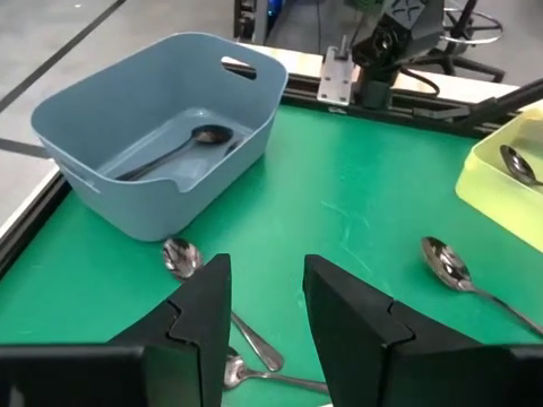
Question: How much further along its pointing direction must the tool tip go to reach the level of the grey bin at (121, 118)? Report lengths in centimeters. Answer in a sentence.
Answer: Depth-wise, along the approach, the grey bin at (121, 118) lies in front of the fingers by 38.5cm.

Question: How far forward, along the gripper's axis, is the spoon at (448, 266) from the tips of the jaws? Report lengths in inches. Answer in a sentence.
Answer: The gripper's remaining advance to be level with the spoon at (448, 266) is 9.4in.

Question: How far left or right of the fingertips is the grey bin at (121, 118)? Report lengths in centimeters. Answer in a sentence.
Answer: In the left-right direction, the grey bin at (121, 118) is displaced from the claw by 15.7cm left.

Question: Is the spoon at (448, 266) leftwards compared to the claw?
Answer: No.

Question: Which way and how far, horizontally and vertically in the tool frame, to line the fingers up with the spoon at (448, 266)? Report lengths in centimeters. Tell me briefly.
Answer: Shift 21.1cm right and 13.1cm down.

